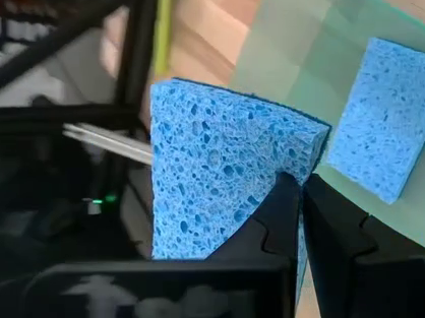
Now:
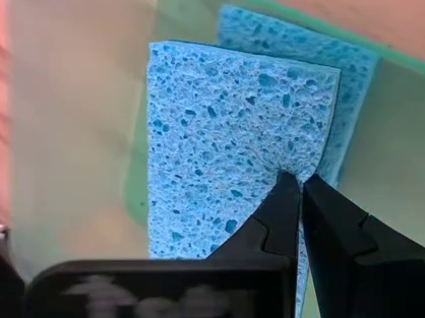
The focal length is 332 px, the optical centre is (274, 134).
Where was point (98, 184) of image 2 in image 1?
hidden
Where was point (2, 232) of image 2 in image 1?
hidden
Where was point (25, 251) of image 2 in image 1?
hidden
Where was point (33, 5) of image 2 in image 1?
[237, 16]
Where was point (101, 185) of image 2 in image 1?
hidden
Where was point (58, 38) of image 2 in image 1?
[249, 37]
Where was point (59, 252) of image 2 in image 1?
hidden
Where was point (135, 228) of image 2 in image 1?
hidden
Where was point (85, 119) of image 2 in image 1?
[256, 90]
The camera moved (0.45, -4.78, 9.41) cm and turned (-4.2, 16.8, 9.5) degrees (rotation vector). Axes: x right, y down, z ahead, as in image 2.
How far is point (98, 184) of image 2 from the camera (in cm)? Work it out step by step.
In image 1: hidden, so can't triangulate
Depth by eye ~ 24.3 cm
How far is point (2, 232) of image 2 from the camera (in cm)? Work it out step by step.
In image 1: hidden, so can't triangulate
Depth by eye ~ 33.9 cm
